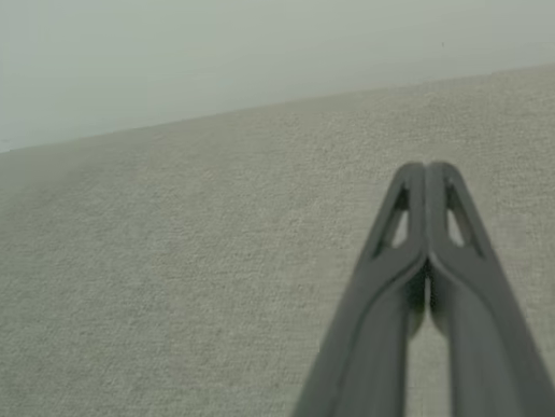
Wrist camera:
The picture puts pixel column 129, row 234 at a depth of 379 mm.
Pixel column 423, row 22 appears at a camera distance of 579 mm.
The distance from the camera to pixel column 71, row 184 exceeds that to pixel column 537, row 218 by 235 mm.
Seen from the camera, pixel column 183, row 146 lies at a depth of 485 mm.
